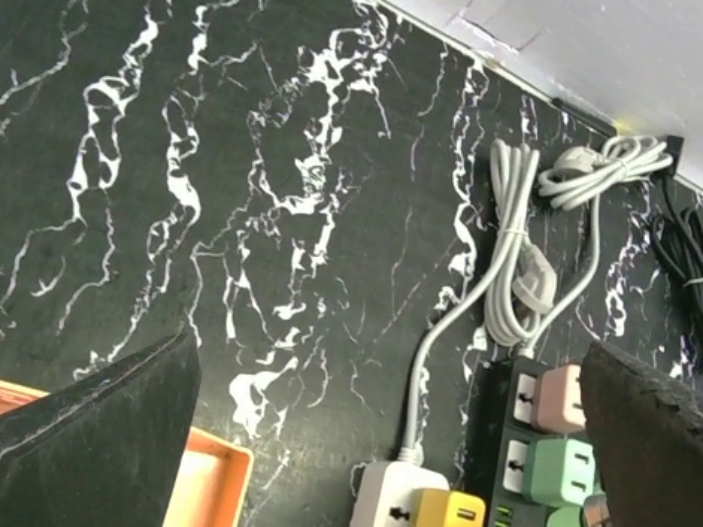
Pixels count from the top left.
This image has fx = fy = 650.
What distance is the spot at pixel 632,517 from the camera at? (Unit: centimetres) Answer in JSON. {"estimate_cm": 11}
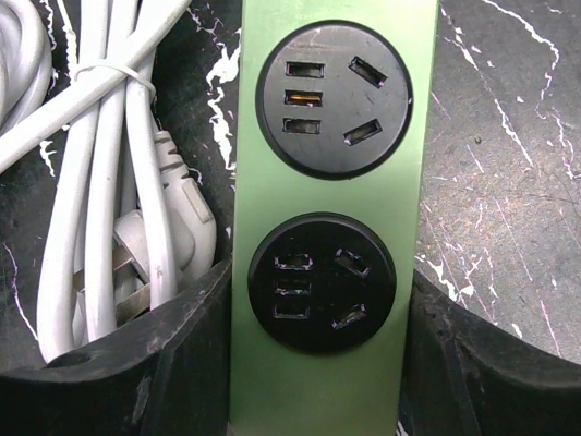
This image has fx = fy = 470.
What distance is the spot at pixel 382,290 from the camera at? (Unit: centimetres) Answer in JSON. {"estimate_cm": 11}
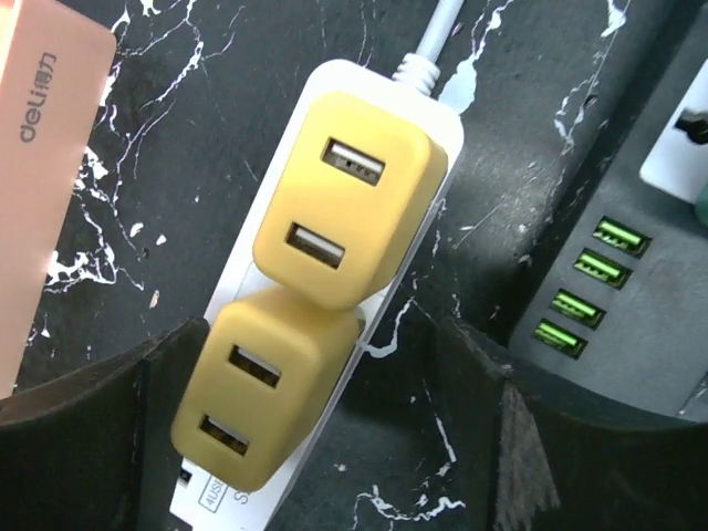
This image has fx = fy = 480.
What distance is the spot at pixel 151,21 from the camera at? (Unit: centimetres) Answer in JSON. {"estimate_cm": 18}
